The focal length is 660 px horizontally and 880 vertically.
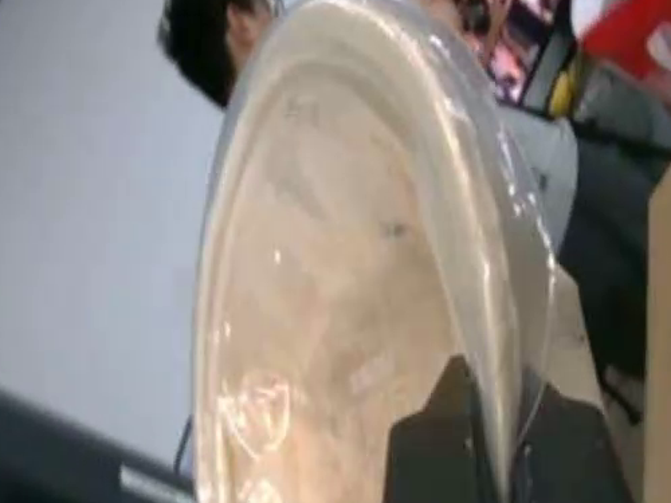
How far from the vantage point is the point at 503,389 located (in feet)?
0.384

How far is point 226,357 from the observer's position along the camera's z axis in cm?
21.7

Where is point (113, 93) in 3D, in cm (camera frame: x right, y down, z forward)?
(-115.1, -61.6, 373.1)

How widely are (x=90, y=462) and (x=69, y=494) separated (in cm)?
3.4

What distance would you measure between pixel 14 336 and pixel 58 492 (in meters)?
2.794

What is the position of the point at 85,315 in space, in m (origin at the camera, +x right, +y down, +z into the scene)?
(-1.153, 0.237, 3.236)

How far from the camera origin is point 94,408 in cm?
306.3

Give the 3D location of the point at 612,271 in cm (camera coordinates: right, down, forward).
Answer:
(53.0, 2.6, 118.9)

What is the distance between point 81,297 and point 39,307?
0.585 ft

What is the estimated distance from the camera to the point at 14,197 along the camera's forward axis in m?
3.433

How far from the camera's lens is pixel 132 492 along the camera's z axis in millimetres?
625

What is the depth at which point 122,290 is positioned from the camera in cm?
330.6

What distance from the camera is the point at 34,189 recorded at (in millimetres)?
3465

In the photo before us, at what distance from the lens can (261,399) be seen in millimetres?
213

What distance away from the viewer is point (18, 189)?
3.455 meters

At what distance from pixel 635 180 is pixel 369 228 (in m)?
1.212

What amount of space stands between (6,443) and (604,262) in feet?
3.251
